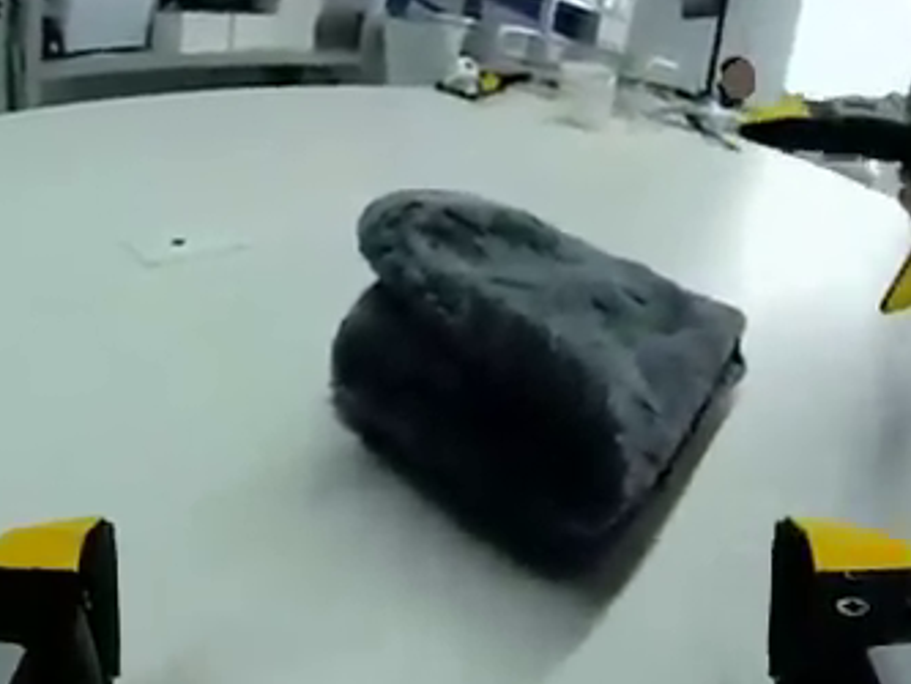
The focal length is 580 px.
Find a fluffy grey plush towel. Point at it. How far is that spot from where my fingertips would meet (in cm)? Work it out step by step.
Where the fingertips would meet: pixel (430, 501), depth ≈ 12.4 cm
Fluffy grey plush towel: pixel (534, 373), depth ≈ 16.7 cm
Forward = object depth − fingertip depth = 16.7 − 12.4 = 4.3 cm
Right of the fingertips ≈ 3.0 cm
Down from the fingertips ≈ -2.2 cm
Distance = √(forward² + right² + down²) = √(4.3² + 3.0² + (-2.2)²) = 5.7 cm
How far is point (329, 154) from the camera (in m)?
0.63
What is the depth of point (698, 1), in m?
2.10
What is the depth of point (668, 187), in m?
0.78
